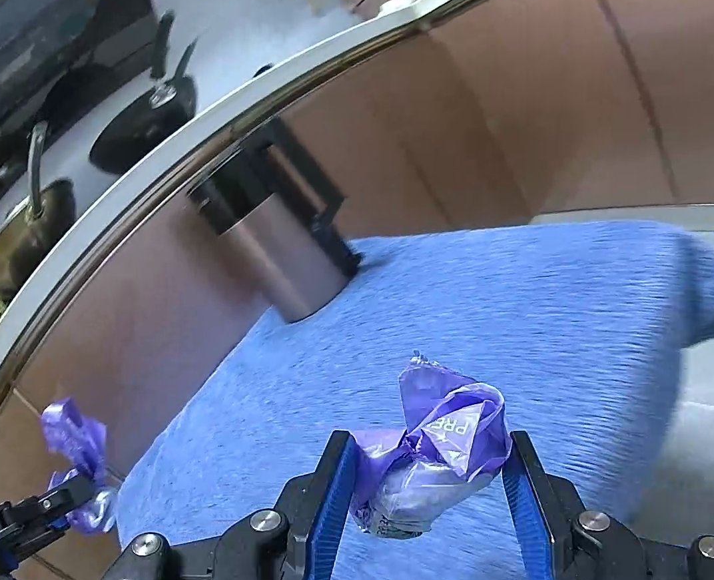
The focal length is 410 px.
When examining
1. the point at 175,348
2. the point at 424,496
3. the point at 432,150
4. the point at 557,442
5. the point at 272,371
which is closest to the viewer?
the point at 424,496

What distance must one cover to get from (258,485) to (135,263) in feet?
1.407

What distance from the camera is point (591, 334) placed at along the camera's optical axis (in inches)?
8.95

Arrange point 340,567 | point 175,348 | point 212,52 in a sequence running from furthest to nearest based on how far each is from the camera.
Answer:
point 212,52
point 175,348
point 340,567

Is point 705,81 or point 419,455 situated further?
point 705,81

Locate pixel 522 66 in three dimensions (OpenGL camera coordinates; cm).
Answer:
(36.2, 54.5, -81.6)

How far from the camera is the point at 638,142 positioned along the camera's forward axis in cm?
73.4

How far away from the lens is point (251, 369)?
0.547 metres

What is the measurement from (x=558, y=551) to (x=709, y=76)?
0.918 m

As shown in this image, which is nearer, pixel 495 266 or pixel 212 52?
pixel 495 266

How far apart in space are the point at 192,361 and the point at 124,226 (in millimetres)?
247

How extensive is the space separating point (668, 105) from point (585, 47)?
218 mm

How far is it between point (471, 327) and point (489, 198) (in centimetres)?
80.2

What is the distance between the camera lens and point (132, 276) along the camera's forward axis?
58.9 centimetres

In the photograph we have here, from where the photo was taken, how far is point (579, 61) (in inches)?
27.78

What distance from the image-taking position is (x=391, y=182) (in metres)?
0.868

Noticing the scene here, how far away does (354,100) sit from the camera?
810mm

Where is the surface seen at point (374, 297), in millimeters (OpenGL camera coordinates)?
(20, -9, -472)

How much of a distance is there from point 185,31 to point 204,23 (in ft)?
0.249

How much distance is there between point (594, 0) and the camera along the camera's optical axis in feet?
1.897

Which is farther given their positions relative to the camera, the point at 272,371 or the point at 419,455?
the point at 272,371

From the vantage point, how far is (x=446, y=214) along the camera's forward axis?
95.1 centimetres

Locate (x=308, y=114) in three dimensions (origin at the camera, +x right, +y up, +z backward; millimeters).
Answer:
(-105, 346, -758)
